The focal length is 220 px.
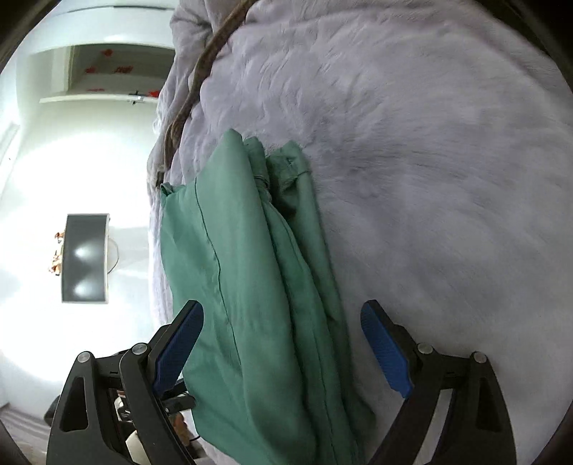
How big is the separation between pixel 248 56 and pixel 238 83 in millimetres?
34

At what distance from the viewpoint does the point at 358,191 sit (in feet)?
0.29

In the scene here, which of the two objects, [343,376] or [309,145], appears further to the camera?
[309,145]

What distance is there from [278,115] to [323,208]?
3.06 inches

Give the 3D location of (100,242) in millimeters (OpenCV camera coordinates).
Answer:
(-1362, -3, 1239)

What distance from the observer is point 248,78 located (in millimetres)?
172

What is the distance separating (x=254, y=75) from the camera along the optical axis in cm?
16.0

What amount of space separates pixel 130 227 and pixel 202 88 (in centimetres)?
158.5

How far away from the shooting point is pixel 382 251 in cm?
8.0

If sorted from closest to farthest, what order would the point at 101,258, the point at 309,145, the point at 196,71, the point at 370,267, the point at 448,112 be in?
1. the point at 448,112
2. the point at 370,267
3. the point at 309,145
4. the point at 196,71
5. the point at 101,258

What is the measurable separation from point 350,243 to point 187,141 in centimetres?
34.5

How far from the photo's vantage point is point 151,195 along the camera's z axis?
79.6 centimetres

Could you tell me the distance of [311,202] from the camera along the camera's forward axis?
10.9 cm

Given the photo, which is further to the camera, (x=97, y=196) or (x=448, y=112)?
(x=97, y=196)

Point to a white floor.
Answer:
(72, 179)

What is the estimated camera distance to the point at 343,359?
9.2cm

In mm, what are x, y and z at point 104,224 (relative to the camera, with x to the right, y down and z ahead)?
(-1355, -140, 1284)

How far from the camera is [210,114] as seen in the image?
0.775 ft
